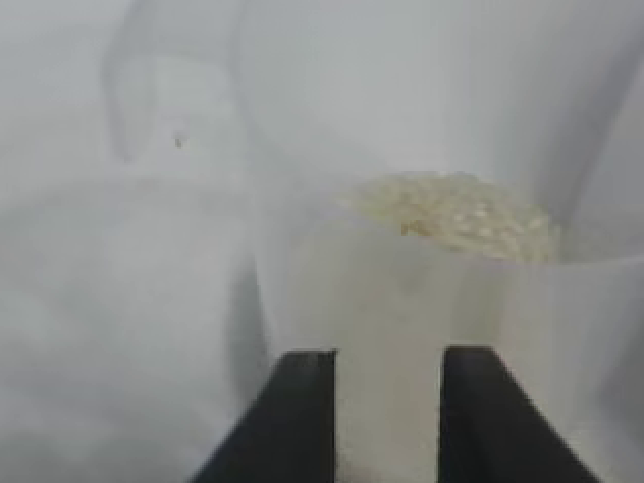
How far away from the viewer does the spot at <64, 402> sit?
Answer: I'd estimate 18.7 cm.
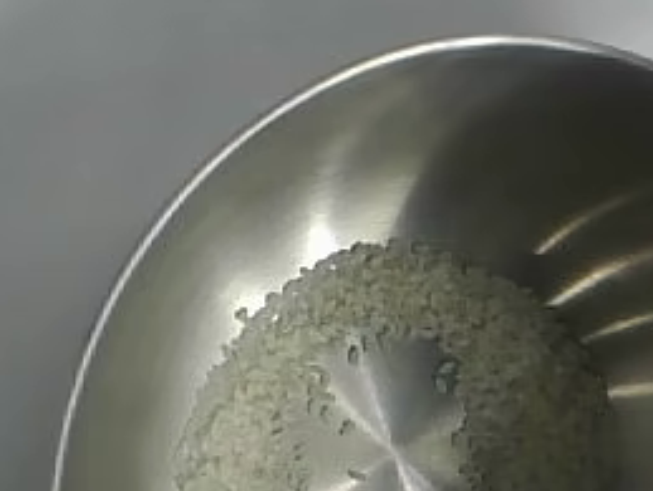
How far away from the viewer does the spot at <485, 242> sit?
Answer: I'd estimate 36.6 cm.
